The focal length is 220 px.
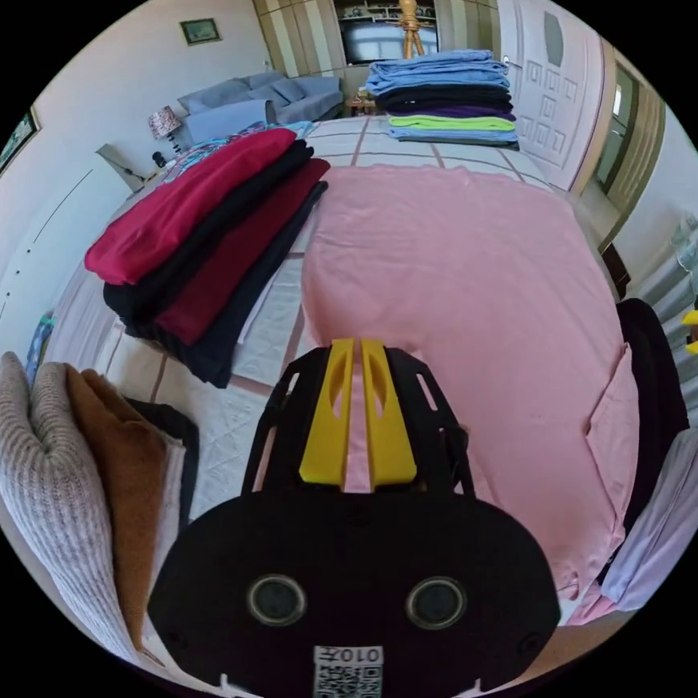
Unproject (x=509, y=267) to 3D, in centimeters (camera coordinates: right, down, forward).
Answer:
(22.3, -11.2, 25.1)

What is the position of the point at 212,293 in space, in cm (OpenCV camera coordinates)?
(-14.6, -5.8, 20.7)

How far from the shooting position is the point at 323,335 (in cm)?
25.5

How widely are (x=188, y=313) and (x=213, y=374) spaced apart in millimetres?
75

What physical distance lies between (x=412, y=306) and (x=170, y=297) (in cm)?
25.2

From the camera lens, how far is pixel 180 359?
234 mm

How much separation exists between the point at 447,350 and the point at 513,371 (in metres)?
0.080

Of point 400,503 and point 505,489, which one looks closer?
point 400,503

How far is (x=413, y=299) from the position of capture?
0.828 ft

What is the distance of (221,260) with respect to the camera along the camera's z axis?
0.674ft

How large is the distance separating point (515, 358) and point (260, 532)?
0.869ft

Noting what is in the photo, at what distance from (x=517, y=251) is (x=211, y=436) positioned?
490mm

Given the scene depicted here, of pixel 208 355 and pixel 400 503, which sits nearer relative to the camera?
pixel 400 503

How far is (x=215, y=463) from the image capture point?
8.41 inches

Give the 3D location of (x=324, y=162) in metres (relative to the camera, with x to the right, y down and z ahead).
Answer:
(-0.040, -0.306, 0.291)

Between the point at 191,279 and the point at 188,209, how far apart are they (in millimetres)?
71

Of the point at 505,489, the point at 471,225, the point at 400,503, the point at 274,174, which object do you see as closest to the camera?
the point at 400,503

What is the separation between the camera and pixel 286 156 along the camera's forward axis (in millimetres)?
226

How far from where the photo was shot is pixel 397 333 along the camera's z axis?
0.239 m

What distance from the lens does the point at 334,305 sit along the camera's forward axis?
10.59 inches

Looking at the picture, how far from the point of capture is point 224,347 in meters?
0.234

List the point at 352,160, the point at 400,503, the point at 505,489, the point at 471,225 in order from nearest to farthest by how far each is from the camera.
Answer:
the point at 400,503 → the point at 505,489 → the point at 471,225 → the point at 352,160

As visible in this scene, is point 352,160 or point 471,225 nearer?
point 471,225
